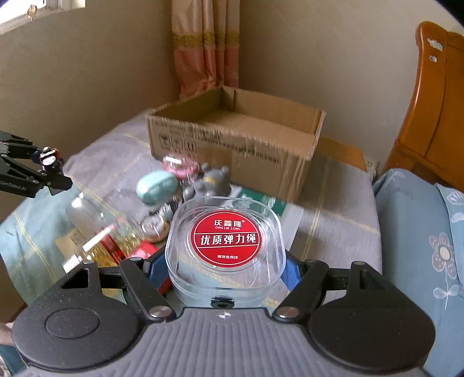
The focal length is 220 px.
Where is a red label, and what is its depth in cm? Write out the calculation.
Pixel: (224, 238)
Opposite edges: (195, 223), (256, 254)
Size in pixels = sqrt((256 - 195)**2 + (254 - 223)**2) = 68 px
Real size ~ 4.0 cm
Distance from the camera = focal length * real size / size in pixels = 220 * 4.0 / 68 = 12.9 cm
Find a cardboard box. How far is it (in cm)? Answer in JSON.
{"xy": [277, 134], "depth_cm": 42.5}
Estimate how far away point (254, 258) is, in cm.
11.8
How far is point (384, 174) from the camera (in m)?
0.63
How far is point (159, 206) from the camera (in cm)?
26.9
